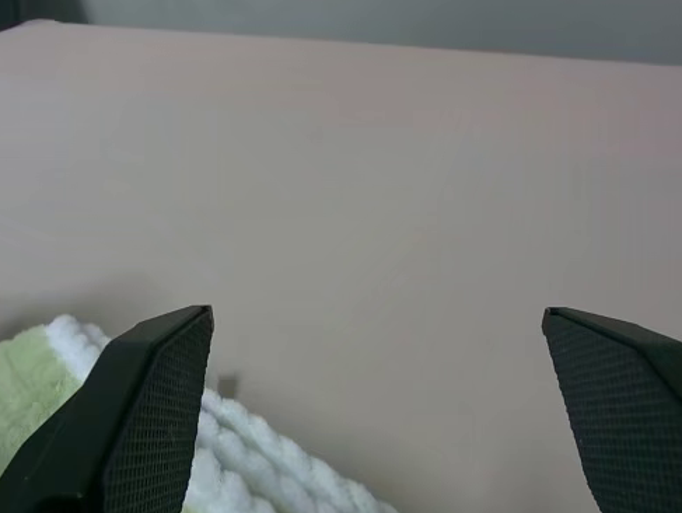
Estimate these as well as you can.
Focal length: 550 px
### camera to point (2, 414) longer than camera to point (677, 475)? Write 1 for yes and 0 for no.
1

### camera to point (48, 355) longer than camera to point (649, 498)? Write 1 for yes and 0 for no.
1

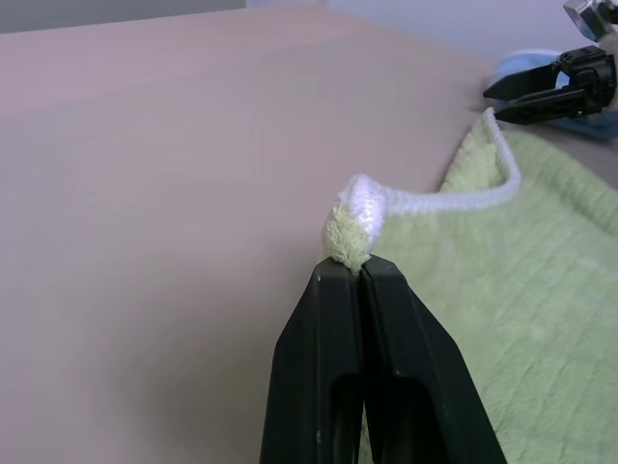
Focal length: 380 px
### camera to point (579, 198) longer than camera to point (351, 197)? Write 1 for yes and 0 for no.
1

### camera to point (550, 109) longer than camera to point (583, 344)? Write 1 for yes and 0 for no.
1

